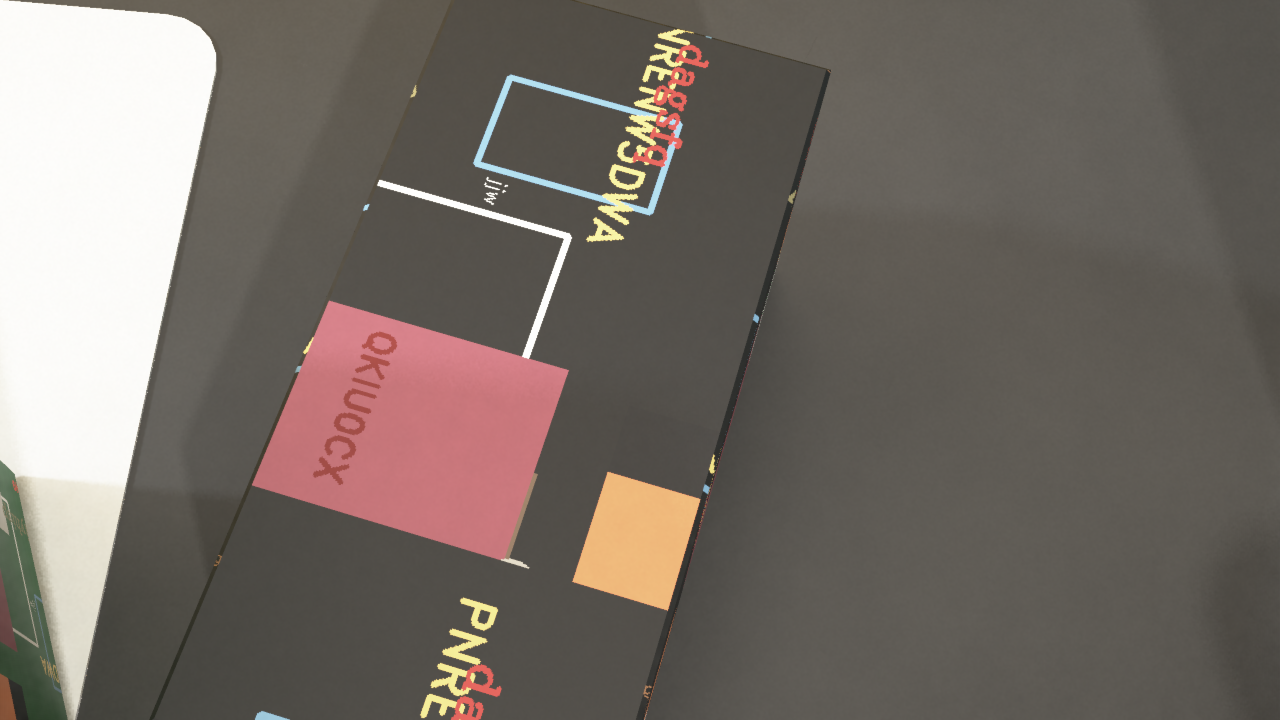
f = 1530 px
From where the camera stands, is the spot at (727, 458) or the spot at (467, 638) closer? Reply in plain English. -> That's the spot at (467, 638).
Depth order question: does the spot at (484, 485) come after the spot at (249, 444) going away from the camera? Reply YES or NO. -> NO.
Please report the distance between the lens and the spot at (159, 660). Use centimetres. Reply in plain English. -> That's 27.8 centimetres.
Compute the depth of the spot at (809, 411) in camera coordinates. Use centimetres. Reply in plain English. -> About 30.3 centimetres.
